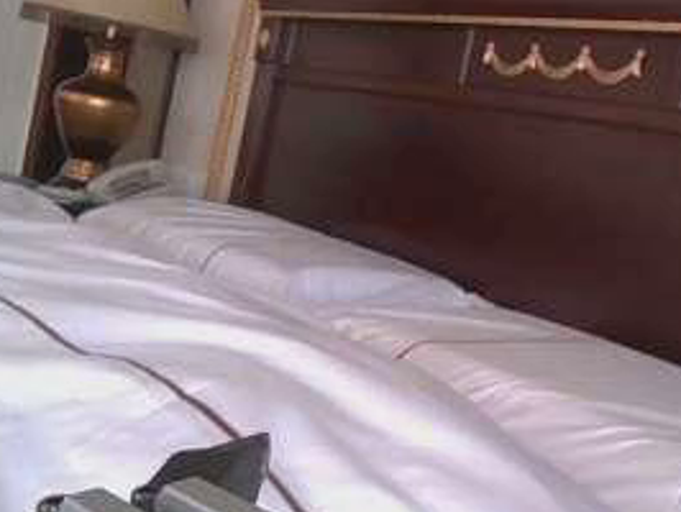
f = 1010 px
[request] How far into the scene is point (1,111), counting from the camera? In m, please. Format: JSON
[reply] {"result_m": 3.76}
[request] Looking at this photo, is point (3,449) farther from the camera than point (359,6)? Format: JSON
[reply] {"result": false}
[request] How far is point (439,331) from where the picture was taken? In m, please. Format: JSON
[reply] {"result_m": 1.13}
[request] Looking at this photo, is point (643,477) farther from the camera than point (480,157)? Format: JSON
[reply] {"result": false}
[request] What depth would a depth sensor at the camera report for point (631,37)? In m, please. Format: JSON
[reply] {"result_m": 1.39}
